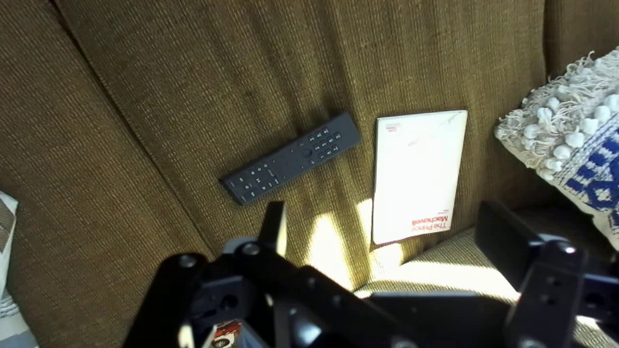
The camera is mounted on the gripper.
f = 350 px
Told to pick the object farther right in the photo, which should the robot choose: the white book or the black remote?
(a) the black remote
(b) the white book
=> (b)
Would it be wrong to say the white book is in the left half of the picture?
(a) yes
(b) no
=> (a)
